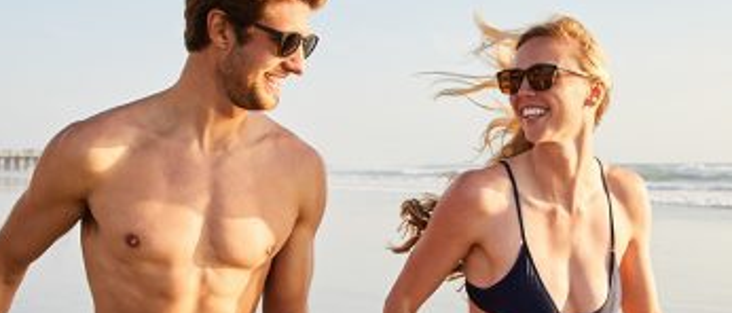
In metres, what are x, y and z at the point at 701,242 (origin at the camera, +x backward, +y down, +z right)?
(-18.60, 1.38, 5.41)

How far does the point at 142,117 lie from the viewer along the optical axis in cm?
336

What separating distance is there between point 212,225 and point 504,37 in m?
1.47

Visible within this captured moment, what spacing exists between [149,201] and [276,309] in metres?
0.49

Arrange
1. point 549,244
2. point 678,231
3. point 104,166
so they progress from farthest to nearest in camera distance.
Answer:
point 678,231, point 549,244, point 104,166

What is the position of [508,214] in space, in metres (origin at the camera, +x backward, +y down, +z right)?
(-3.86, 0.19, 0.47)

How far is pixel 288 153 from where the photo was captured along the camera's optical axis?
11.3 ft

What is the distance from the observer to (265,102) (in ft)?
10.8

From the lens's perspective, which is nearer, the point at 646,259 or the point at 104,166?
the point at 104,166

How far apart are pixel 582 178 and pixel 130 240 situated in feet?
5.35

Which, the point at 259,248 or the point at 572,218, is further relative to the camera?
the point at 572,218

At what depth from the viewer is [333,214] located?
82.4ft

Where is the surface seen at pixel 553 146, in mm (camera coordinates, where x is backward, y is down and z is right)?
(-4054, -33, 651)

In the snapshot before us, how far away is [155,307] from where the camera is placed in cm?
325

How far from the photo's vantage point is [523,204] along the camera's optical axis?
3921 mm

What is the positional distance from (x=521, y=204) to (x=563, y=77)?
0.45 m

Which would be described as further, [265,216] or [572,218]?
[572,218]

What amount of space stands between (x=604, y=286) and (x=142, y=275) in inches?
61.5

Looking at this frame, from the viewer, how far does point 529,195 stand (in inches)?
157

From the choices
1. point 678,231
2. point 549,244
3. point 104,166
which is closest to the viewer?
point 104,166

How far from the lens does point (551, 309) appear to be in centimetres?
379

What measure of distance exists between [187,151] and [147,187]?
0.17 m

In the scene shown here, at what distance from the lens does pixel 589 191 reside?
4.08 m
